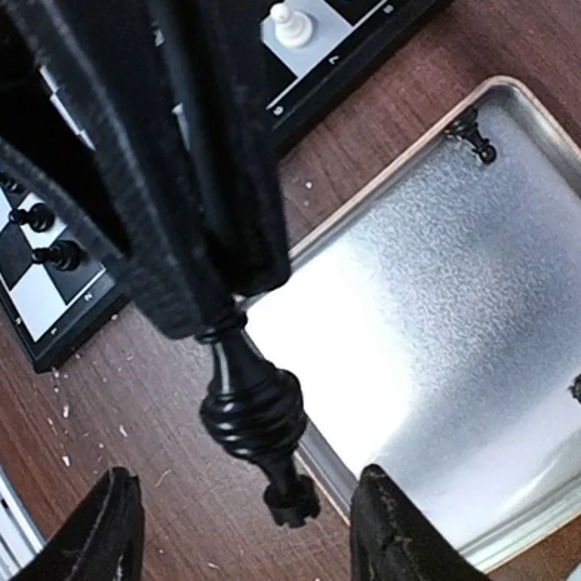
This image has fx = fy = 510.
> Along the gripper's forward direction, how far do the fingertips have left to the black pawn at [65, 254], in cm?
15.1 cm
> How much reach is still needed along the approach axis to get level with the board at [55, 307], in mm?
148 mm
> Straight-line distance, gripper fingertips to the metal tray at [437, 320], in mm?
130 mm
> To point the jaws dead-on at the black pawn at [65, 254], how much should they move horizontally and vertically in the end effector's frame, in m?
left: 0.087 m, down: 0.024 m
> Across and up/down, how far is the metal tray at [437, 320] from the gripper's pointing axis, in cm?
right: 8.1 cm, down: 2.7 cm
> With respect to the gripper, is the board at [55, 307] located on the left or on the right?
left
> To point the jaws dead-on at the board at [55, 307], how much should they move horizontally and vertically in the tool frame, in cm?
left: 9.6 cm, down: 5.4 cm
